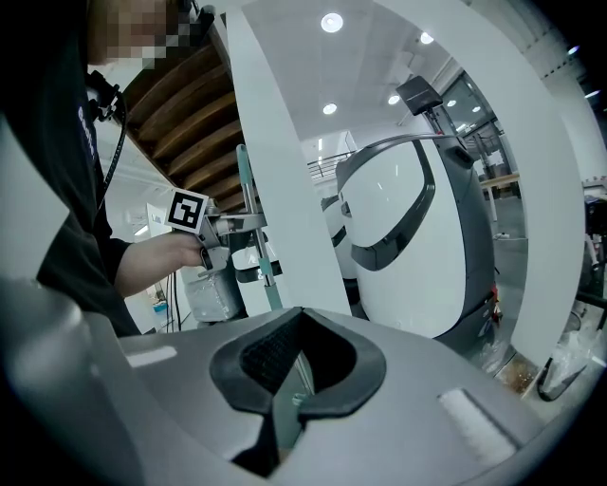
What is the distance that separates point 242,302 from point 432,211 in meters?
1.556

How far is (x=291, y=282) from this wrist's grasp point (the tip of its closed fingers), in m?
0.133

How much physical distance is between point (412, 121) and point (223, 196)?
25.398 feet

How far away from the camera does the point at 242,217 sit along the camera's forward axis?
9.81 inches

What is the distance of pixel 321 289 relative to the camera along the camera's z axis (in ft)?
0.779

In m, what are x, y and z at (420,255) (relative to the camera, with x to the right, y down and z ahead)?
(0.396, 0.064, 0.411)

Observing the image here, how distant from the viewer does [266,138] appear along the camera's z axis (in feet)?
0.727

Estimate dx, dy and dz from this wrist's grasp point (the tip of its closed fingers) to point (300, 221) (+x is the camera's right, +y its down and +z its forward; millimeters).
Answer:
(0, -78, 122)

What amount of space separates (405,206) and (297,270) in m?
0.430

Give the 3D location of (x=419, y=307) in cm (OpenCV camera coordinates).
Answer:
(42.3, 25.7, 41.5)

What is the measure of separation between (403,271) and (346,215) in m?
0.345

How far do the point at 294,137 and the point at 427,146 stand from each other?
1.736 ft

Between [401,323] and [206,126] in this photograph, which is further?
[206,126]

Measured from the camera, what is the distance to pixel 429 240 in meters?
0.398

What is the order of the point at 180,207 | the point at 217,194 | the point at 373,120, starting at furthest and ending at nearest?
the point at 373,120 → the point at 217,194 → the point at 180,207

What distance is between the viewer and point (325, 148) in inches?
192.45

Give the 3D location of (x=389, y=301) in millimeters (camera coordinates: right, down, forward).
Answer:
(329, 250, 485)

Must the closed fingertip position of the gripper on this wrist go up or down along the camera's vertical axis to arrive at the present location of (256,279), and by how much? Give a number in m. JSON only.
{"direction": "down", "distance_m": 0.233}

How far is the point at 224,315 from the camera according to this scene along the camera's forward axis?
3.731ft

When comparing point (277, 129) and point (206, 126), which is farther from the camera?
point (206, 126)

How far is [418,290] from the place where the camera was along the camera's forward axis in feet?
1.368

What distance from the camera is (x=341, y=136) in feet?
15.643

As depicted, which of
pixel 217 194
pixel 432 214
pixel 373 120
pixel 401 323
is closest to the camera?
pixel 432 214

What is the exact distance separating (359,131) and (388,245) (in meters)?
6.299

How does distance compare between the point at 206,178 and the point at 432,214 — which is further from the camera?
the point at 206,178

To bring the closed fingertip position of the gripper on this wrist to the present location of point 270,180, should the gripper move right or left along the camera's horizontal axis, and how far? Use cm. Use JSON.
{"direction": "left", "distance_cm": 4.9}

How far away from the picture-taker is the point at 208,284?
114.4 centimetres
